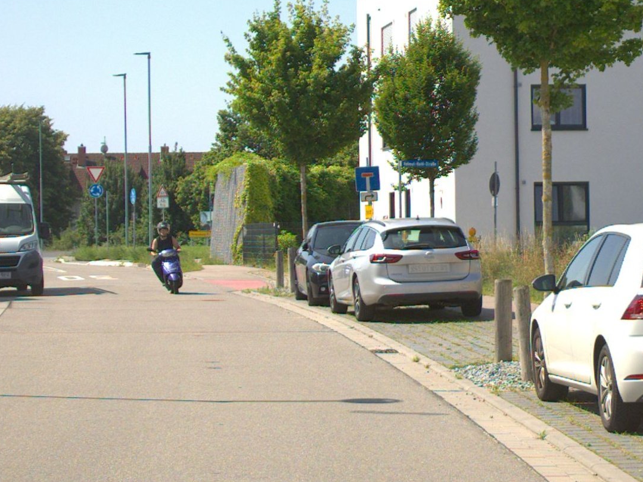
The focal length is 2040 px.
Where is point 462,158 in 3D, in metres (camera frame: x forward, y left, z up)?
(50.49, -3.49, 2.03)

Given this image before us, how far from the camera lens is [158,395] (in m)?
17.8

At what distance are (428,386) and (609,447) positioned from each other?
5430mm

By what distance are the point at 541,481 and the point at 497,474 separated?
0.42 meters

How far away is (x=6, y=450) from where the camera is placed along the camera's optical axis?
13.4m

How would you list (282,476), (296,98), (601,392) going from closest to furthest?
(282,476)
(601,392)
(296,98)

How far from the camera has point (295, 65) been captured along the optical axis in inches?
1639

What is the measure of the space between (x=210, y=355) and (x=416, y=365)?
2602mm

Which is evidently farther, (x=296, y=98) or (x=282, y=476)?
(x=296, y=98)

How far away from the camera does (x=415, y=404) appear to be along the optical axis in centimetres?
1695

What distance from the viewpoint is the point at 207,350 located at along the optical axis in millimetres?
23965

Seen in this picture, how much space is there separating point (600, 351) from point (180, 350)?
994 centimetres

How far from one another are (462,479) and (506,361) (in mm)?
9086

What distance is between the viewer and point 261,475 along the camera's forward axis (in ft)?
39.9

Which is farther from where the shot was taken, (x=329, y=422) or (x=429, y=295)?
(x=429, y=295)

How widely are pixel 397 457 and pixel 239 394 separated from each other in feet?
16.2

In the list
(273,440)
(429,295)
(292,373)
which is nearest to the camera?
(273,440)

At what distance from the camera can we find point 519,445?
13831mm

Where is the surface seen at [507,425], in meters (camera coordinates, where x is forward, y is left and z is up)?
(15.32, -1.40, -1.38)

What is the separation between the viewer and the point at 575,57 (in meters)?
19.0

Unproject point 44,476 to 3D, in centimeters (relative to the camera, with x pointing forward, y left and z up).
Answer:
(1224, 165, -140)

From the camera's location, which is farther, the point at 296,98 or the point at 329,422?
the point at 296,98

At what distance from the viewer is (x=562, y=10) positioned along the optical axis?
1887 centimetres
